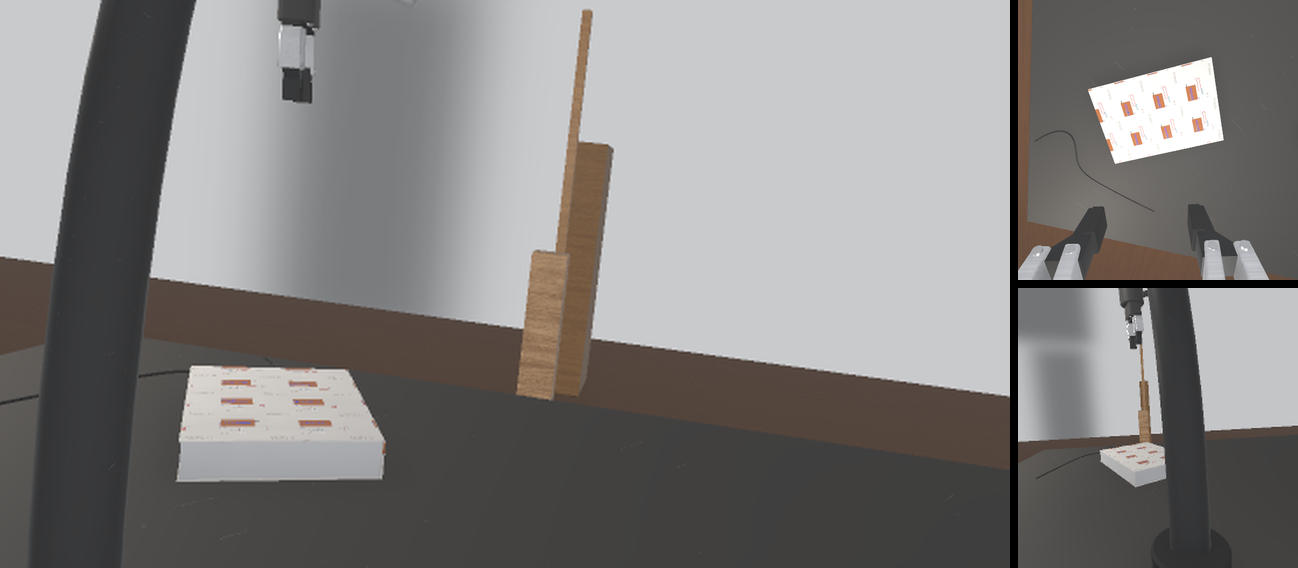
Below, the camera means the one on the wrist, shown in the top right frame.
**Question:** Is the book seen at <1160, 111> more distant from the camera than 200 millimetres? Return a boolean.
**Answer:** True

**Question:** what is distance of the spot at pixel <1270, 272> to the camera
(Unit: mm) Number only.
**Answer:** 569

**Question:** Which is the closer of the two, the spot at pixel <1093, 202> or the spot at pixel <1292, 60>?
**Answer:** spot at pixel <1292, 60>

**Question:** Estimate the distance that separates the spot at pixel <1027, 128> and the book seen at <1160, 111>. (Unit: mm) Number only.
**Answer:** 1154

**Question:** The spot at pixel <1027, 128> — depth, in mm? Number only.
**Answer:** 1189

